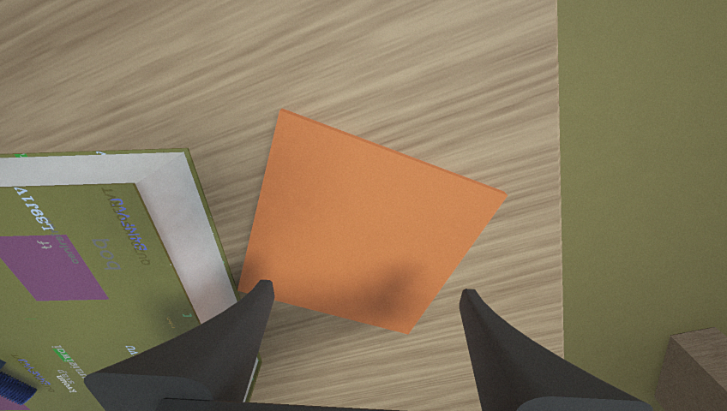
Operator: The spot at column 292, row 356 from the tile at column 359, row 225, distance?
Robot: 4.7 inches
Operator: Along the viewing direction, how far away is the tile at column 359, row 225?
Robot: 5.5 inches
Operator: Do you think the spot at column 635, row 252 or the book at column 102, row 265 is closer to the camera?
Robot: the book at column 102, row 265
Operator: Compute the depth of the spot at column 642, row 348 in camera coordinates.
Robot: 46.5 inches
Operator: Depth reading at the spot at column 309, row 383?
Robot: 8.5 inches
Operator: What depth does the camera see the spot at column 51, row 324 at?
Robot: 5.1 inches
